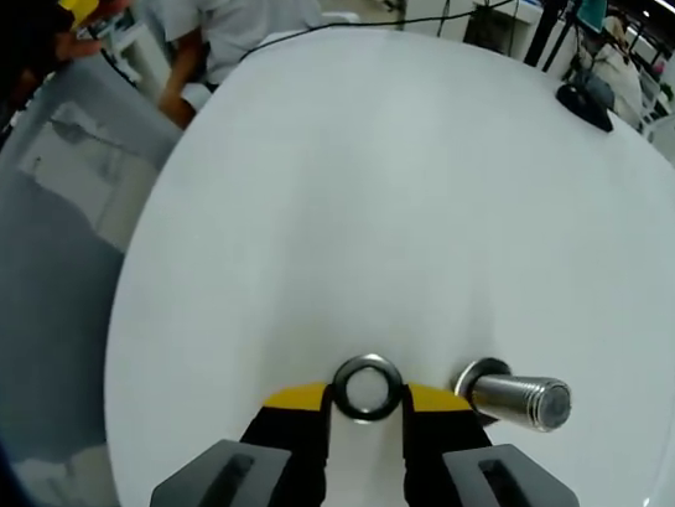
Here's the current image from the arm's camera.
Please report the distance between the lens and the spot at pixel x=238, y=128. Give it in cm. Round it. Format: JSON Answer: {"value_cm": 20}
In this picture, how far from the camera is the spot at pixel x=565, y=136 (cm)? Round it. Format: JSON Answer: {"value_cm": 18}
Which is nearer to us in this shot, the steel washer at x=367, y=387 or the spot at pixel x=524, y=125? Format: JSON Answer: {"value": "steel washer at x=367, y=387"}
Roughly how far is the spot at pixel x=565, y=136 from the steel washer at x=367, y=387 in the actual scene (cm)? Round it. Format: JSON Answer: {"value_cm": 31}
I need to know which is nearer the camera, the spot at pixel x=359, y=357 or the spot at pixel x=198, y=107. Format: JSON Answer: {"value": "spot at pixel x=359, y=357"}
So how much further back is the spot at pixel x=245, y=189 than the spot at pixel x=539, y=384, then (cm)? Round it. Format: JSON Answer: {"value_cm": 11}
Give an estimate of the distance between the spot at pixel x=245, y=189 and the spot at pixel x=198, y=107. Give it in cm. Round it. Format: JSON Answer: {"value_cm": 48}
